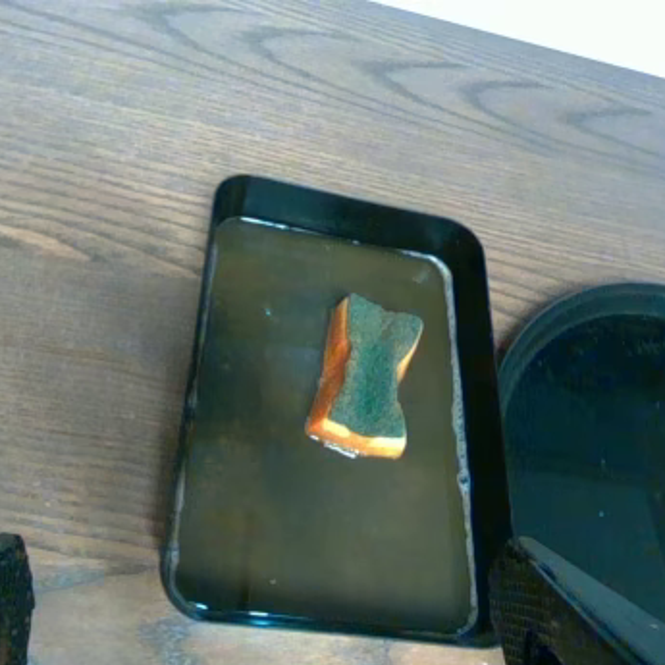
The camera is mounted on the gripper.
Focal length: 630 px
Query: What distance is the rectangular tray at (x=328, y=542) from the robot's fingertips?
Result: around 267 millimeters
Query: How far forward of the tool tip is the sponge, along the tool axis?
Result: around 230 millimeters
Query: To grab the sponge, do I steer left or right?
Result: right
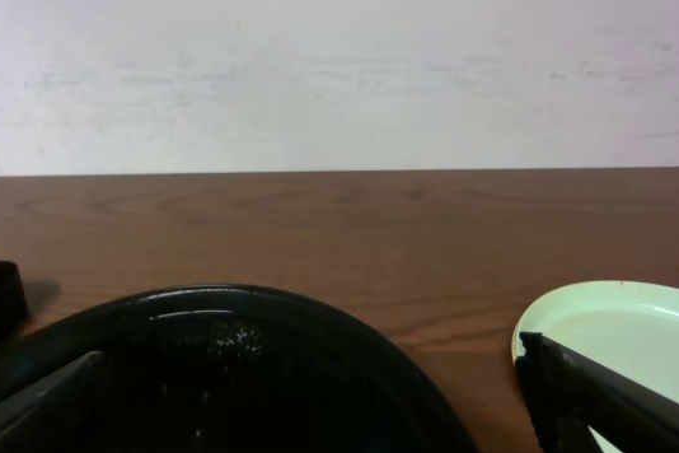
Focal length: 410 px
Query: What distance is the pale plate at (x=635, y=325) from the robot's fingertips?
Result: around 337 millimeters
